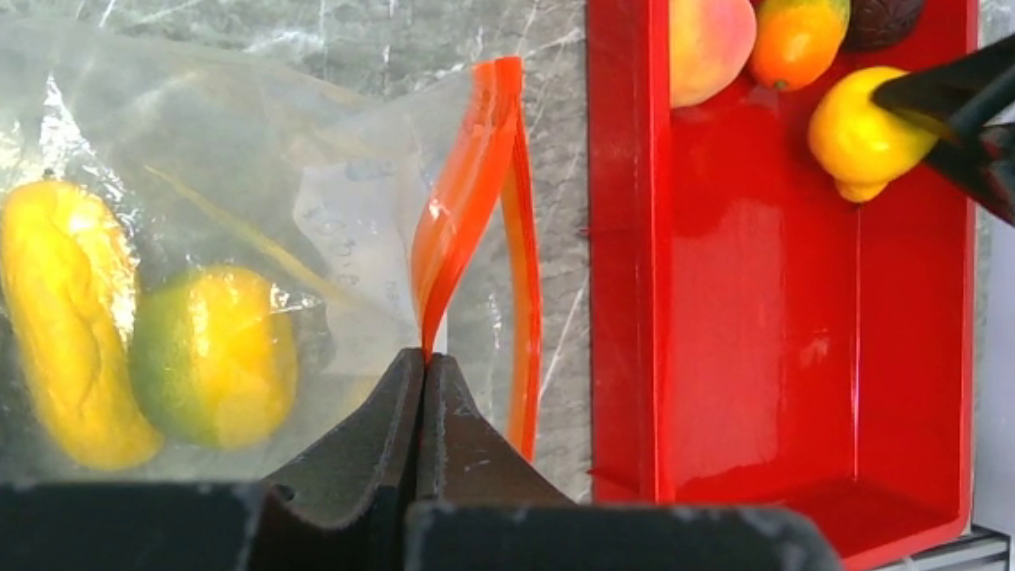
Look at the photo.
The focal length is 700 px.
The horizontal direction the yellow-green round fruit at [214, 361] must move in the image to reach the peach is right.
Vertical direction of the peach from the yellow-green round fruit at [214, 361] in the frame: up
